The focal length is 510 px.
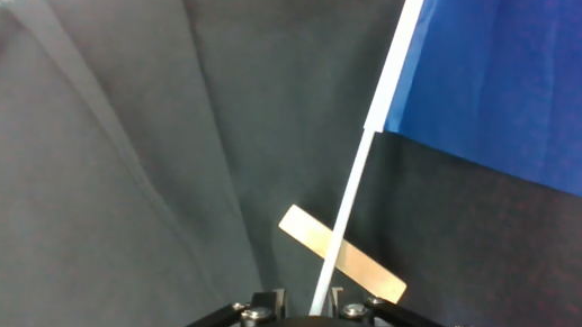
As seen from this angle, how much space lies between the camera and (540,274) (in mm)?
286

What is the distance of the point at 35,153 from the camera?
31.7 cm

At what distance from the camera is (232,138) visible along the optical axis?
12.17 inches

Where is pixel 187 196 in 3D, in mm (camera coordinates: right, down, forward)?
(-62, 19, 307)

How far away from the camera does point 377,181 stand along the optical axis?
0.983 ft

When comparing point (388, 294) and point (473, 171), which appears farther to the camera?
point (473, 171)

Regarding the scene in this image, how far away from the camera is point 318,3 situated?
314 mm

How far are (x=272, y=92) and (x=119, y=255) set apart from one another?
0.133 m

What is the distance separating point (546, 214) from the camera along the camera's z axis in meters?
0.289

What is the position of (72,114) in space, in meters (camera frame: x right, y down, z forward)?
(-0.133, -0.030, 0.318)

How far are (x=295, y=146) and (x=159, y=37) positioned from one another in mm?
109

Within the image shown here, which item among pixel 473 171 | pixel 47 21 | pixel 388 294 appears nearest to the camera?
pixel 388 294

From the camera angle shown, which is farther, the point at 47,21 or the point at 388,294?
the point at 47,21

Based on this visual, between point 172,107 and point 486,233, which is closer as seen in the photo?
point 486,233

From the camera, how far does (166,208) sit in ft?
1.009

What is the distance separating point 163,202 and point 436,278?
16.6 cm

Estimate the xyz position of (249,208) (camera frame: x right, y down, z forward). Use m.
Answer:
(-0.025, 0.027, 0.304)

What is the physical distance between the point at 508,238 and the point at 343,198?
0.323ft

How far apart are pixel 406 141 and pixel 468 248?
72 mm

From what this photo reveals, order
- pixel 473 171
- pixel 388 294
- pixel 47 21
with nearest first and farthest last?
pixel 388 294, pixel 473 171, pixel 47 21

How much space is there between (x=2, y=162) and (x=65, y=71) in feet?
0.218

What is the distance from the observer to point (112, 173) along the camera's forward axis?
31.2 centimetres

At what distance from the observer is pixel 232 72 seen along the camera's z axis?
31.4 centimetres
